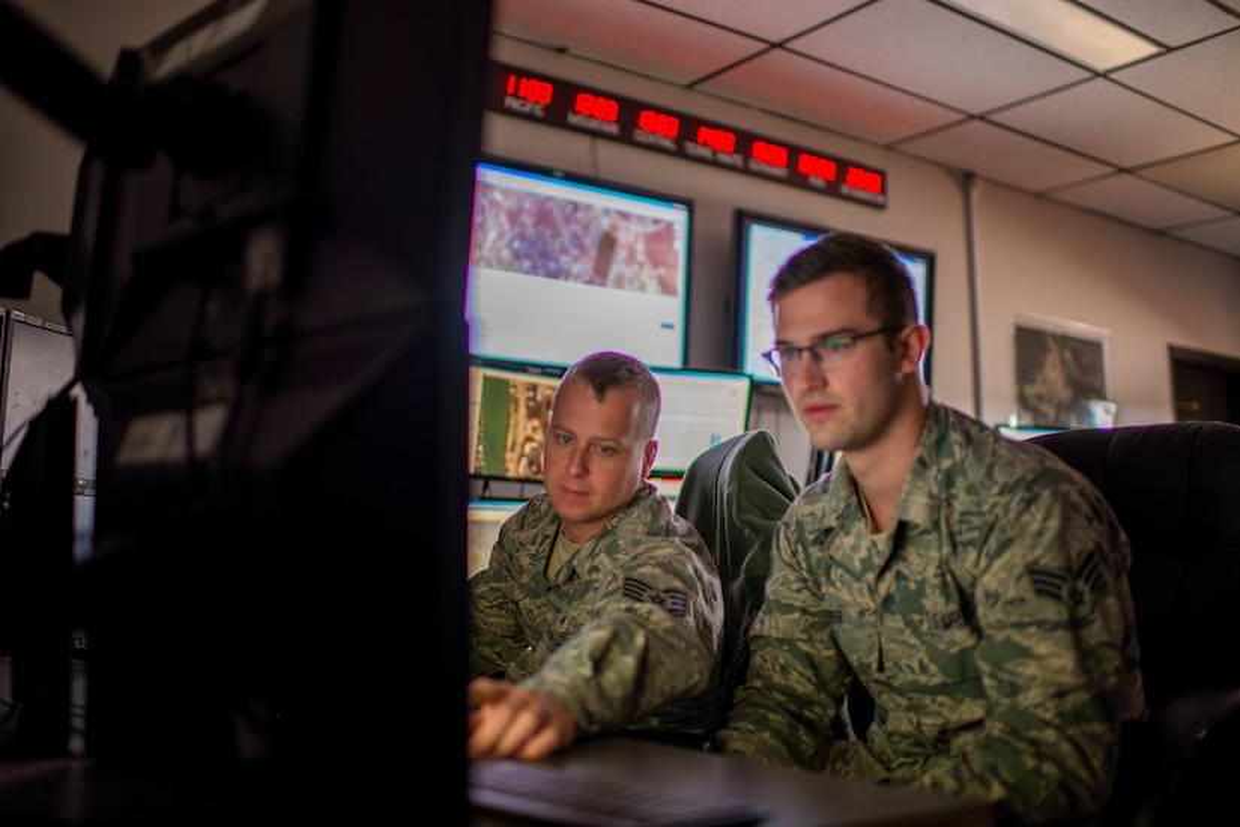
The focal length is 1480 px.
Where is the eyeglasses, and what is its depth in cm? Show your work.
Location: (819, 351)
Endpoints: (767, 363), (901, 328)
Apparent size = √((901 − 767)² + (363 − 328)²) = 138 px
Actual size ≈ 17.1 cm
Depth = focal length × actual size / apparent size = 1480 × 17.1 / 138 = 183.4 cm
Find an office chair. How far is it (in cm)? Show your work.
Location: (737, 531)
Endpoints: (725, 708), (740, 435)
Apparent size = √((740 − 725)² + (708 − 435)²) = 273 px
Actual size ≈ 39.6 cm
Depth = focal length × actual size / apparent size = 1480 × 39.6 / 273 = 214.7 cm
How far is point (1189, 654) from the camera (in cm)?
185.2
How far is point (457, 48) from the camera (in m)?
1.217
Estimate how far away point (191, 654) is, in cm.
127.6
